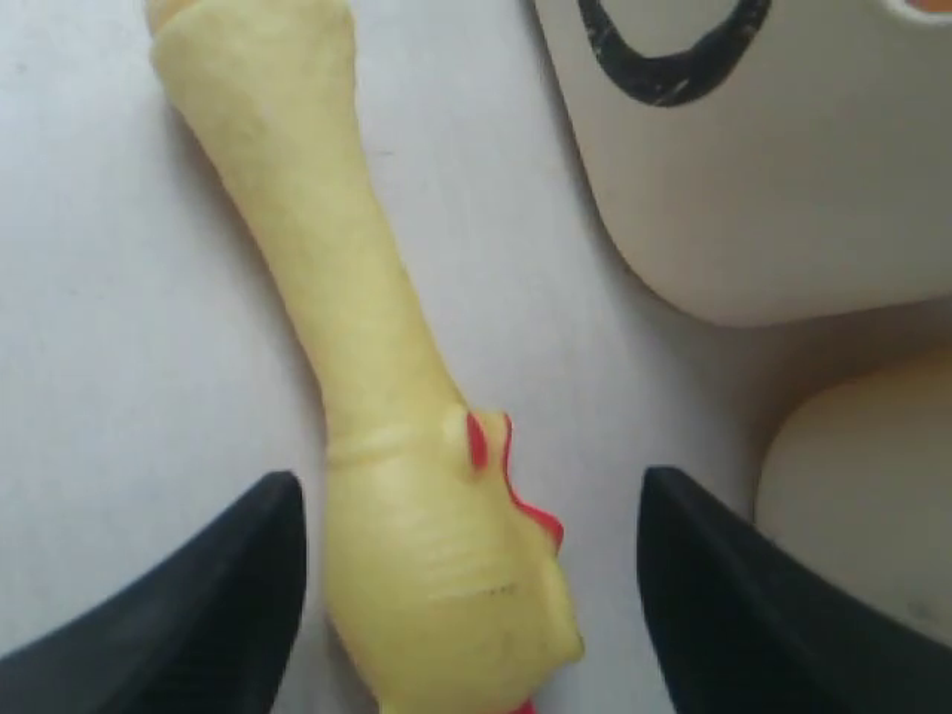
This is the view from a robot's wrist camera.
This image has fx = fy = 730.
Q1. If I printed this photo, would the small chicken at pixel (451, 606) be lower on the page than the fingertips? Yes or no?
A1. Yes

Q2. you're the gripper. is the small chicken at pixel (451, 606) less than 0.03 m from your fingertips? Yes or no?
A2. Yes

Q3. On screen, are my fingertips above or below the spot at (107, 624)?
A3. Above

